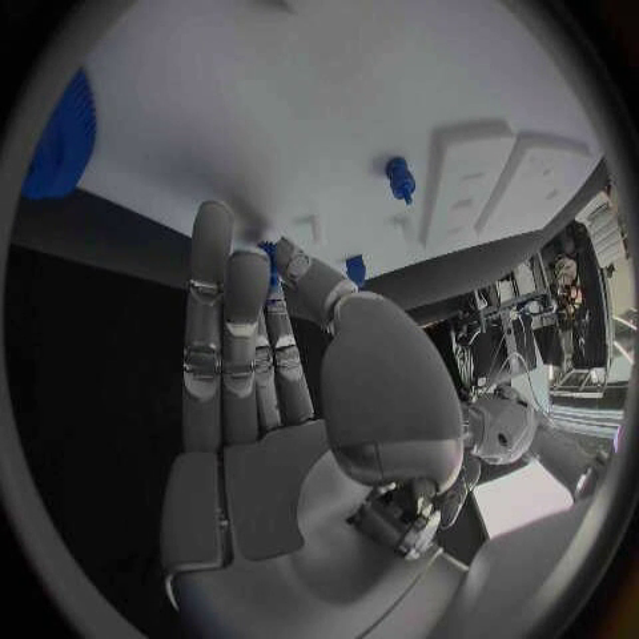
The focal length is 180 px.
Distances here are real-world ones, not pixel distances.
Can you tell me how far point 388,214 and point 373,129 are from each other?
0.219 ft

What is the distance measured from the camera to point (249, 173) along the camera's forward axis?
0.077m

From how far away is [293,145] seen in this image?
0.068 metres

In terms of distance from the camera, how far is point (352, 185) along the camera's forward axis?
0.095 m

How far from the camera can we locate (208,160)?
6.3cm

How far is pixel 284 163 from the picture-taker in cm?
7.6

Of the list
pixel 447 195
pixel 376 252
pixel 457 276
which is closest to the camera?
pixel 447 195

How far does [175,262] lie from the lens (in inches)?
5.40

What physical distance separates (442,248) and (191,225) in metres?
0.248

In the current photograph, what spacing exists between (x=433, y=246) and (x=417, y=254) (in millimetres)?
21

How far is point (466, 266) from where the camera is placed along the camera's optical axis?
0.260 m

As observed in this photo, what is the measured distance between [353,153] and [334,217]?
47 mm

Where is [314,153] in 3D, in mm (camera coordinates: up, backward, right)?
(65, -74, 0)

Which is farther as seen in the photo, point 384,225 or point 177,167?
point 384,225

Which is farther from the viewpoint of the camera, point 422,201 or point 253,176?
point 422,201

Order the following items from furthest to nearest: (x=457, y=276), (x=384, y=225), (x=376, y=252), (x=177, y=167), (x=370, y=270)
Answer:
(x=457, y=276)
(x=370, y=270)
(x=376, y=252)
(x=384, y=225)
(x=177, y=167)

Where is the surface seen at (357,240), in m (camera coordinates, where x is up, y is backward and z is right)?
(0.057, -0.153, 0.039)

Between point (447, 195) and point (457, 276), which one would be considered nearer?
point (447, 195)

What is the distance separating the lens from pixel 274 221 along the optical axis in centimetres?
11.5

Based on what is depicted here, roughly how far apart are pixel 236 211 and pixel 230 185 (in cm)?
1.8

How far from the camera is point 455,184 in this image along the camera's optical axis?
82mm

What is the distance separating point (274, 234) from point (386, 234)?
0.098 metres

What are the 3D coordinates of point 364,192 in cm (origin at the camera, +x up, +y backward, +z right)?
(6.4, -10.1, 3.2)
